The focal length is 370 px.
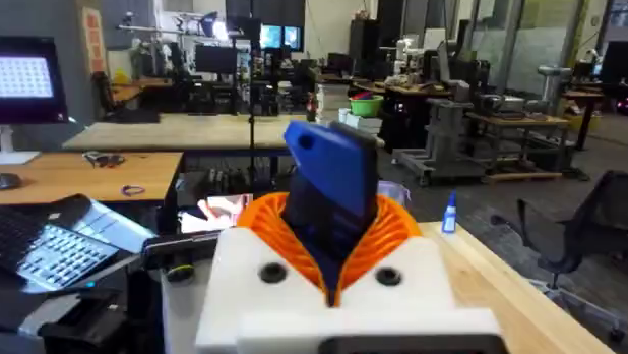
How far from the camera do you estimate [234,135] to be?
222.5 cm

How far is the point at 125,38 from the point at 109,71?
766 millimetres

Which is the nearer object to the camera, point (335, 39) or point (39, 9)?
point (39, 9)

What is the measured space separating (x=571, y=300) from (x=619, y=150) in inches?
195.32

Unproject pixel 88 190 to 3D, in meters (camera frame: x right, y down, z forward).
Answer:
(-0.818, 0.050, 1.372)

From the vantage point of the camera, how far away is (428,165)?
3930mm

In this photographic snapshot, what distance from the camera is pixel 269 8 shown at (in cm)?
530.9

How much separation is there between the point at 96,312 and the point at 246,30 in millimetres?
3517

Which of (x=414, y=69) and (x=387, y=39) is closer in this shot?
(x=414, y=69)

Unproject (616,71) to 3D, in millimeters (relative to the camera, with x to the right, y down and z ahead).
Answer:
(3943, -1375, 4732)

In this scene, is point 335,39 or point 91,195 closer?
point 91,195

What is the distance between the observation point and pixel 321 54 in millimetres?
5823

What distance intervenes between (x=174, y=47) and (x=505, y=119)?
383.8 centimetres

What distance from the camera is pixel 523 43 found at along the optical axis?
4821 mm

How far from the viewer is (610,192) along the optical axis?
1402mm

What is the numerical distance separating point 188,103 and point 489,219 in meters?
2.926

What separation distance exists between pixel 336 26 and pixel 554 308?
224.98 inches

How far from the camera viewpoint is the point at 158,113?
2676 mm

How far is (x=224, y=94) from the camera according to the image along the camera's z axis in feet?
12.393

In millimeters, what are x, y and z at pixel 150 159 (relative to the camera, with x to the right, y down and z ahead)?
(-761, -84, 1754)

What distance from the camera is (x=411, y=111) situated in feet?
14.729

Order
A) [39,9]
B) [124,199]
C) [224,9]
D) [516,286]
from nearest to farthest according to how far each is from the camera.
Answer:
[516,286], [124,199], [39,9], [224,9]

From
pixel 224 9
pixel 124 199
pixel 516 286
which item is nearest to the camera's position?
pixel 516 286
